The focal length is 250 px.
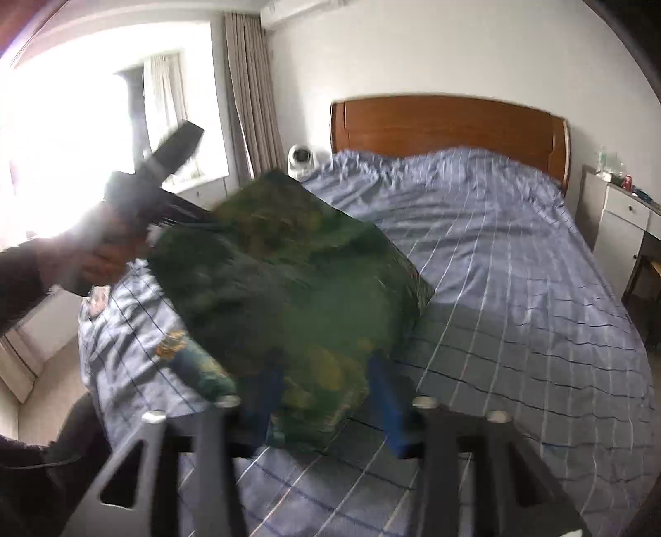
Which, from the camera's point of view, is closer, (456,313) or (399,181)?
(456,313)

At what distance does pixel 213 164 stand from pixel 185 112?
733mm

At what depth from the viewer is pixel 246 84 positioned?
1746mm

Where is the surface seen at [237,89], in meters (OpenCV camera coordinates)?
(-0.811, -1.776, 1.711)

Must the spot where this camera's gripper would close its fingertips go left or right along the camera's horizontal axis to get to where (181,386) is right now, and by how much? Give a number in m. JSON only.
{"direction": "left", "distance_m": 0.206}

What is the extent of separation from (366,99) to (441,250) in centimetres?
157.7

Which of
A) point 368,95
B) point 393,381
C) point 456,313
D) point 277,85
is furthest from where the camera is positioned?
point 277,85

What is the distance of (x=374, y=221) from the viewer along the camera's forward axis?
778 mm

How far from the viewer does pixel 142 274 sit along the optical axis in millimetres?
634

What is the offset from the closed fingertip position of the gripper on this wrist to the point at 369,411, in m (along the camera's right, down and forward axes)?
(0.048, 0.106, 0.127)

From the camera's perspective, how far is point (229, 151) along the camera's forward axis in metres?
2.04

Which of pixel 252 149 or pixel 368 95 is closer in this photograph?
pixel 368 95

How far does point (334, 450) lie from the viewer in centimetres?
21.6

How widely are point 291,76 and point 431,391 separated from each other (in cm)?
264.4

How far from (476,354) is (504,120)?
160.9 centimetres

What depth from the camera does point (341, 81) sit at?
1.61m

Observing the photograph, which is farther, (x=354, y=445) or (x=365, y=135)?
(x=365, y=135)

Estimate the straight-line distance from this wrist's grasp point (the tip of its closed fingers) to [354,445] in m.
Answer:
0.16

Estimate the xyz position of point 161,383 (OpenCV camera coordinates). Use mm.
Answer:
(-248, 149, 303)

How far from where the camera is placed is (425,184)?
1182mm

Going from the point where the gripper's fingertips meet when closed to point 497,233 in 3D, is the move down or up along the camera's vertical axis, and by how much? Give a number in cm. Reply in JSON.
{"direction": "up", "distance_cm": 19.5}

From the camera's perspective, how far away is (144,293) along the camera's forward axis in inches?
21.37

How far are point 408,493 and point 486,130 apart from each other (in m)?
1.77

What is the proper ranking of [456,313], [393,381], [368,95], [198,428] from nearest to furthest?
[198,428] < [393,381] < [456,313] < [368,95]

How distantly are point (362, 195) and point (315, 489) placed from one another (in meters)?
1.06

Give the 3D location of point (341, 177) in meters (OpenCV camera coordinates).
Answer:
(0.085, -0.612, 1.367)

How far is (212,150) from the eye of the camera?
208.4 cm
